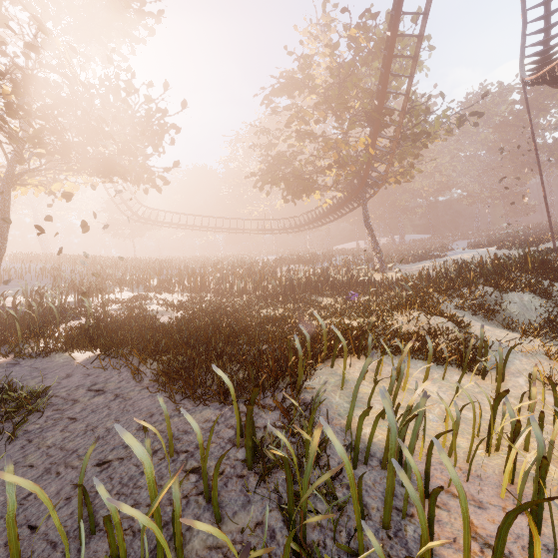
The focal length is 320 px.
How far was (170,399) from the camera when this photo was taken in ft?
16.5

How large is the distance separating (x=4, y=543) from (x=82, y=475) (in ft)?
3.06

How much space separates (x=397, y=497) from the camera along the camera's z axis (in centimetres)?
320

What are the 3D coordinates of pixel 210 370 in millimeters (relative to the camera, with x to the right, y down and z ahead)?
(-1273, 1686, 5936)

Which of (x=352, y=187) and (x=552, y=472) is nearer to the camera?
(x=552, y=472)

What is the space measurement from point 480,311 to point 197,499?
11.4 metres

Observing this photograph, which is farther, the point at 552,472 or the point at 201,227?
the point at 201,227

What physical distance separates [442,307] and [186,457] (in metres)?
10.7

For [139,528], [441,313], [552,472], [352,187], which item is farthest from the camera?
[352,187]

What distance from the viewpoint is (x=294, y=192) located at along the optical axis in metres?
24.9

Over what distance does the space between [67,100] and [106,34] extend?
6104mm

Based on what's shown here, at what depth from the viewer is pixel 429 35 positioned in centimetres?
2015

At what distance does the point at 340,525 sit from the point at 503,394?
2963 mm

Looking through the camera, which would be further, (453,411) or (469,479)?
(453,411)

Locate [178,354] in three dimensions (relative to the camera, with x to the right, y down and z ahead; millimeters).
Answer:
(-2425, 1812, 7709)

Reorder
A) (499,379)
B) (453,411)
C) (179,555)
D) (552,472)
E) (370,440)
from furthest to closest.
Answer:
(499,379) > (453,411) > (552,472) > (370,440) > (179,555)

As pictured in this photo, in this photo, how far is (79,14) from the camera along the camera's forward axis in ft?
42.7

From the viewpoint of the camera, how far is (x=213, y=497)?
2.79m

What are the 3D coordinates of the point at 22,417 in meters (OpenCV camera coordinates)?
(-3.99, 2.15, 4.99)

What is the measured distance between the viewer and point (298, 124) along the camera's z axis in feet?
67.3

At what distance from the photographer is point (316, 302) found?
50.8 feet

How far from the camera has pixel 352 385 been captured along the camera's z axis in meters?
5.99

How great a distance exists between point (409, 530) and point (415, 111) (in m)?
22.6
